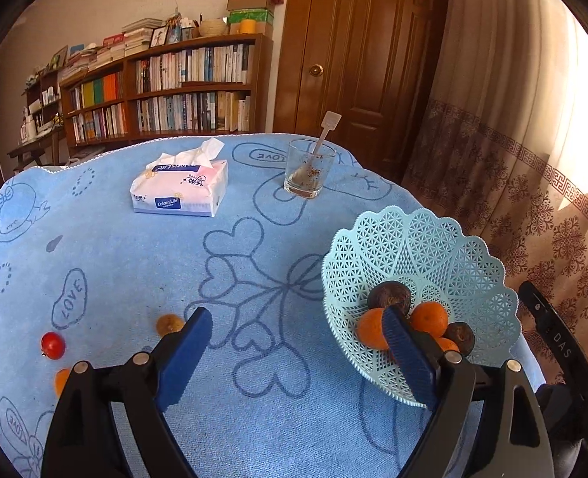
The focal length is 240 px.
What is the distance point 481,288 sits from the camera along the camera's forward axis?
0.207 metres

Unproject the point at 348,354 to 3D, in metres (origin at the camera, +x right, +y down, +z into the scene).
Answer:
(0.035, 0.075, 0.140)

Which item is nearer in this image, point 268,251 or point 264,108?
point 268,251

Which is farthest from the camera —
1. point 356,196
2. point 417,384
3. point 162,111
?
point 162,111

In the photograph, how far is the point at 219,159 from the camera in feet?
1.367

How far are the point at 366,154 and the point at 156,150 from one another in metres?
1.191

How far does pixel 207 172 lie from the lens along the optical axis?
0.289 metres

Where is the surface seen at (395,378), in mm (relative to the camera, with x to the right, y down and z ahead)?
(79, 109, 152)

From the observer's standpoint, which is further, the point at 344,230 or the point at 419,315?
the point at 344,230

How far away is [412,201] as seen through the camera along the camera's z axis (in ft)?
1.157

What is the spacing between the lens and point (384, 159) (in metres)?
1.300

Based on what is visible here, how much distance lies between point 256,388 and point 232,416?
0.030 meters

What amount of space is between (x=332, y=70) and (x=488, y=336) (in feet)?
4.311

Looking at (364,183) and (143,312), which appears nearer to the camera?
(143,312)

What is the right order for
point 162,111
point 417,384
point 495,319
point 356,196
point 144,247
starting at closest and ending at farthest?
point 417,384 < point 495,319 < point 144,247 < point 356,196 < point 162,111

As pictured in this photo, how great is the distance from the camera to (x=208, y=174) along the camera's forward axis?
287 mm

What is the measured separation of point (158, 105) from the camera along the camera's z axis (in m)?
1.050

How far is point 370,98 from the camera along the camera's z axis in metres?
1.094

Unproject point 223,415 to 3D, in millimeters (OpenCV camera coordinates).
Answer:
(-53, 130, 136)

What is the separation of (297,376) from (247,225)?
18.6 centimetres

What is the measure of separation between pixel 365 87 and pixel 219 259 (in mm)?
1258

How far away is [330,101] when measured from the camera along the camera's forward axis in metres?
1.141

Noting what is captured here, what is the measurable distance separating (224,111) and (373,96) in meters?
0.800
